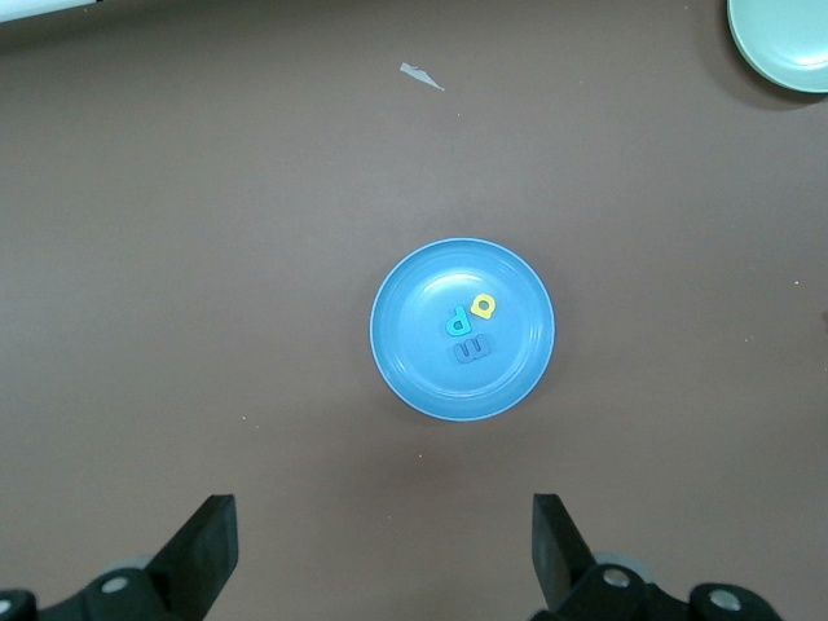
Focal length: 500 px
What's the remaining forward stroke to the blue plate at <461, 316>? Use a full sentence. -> Depth-wise, along the approach, the blue plate at <461, 316> lies in front of the fingers by 389 mm.
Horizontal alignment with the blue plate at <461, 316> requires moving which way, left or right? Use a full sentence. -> With respect to the fingers, the blue plate at <461, 316> is located on the right.
